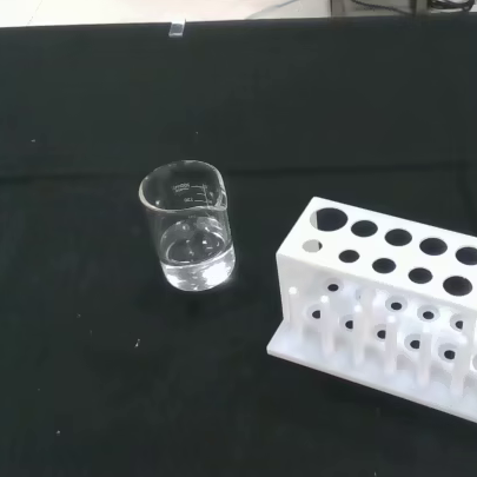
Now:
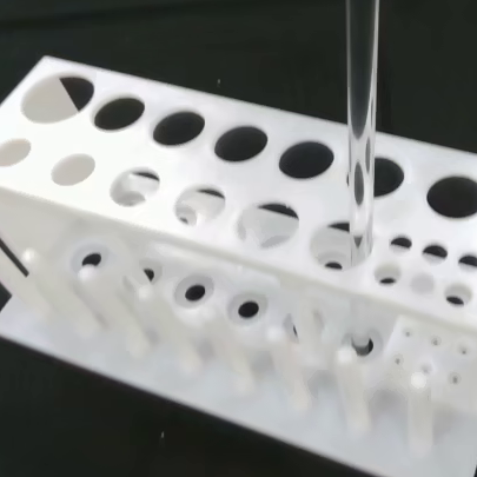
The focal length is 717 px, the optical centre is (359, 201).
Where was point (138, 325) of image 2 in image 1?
[364, 345]
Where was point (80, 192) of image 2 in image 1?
[356, 267]
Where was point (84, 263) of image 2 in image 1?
[312, 316]
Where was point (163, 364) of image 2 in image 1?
[373, 370]
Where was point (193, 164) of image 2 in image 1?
[412, 256]
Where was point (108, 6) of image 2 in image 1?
[294, 165]
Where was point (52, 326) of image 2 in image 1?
[304, 348]
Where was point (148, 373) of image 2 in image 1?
[366, 375]
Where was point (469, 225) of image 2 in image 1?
out of view
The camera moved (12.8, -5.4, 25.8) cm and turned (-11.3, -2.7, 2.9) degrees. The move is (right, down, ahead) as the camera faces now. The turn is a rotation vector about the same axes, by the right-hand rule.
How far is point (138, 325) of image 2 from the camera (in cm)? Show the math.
Same point in image 1: (364, 345)
Lens distortion: small
Without the rotation = (364, 345) rotated by (11.3, 2.7, -2.9) degrees = (401, 201)
Shift in x = 401 - 138 = 263 px
Pixels from centre = 401 - 359 = 42 px
Depth = (focal length · move right - pixels from centre · move ahead) / shift = (717 · 12.8 - 42 · 25.8) / 263 = (9177.6 - 1083.6) / 263 = 8094 / 263 = 30.8 cm
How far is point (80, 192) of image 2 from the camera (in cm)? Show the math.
Same point in image 1: (356, 267)
Lens distortion: small
Without the rotation = (356, 267) rotated by (11.3, 2.7, -2.9) degrees = (390, 124)
Shift in x = 390 - 80 = 310 px
Pixels from centre = 390 - 359 = 31 px
Depth = (focal length · move right - pixels from centre · move ahead) / shift = (717 · 12.8 - 31 · 25.8) / 310 = (9177.6 - 799.8) / 310 = 8377.8 / 310 = 27.0 cm
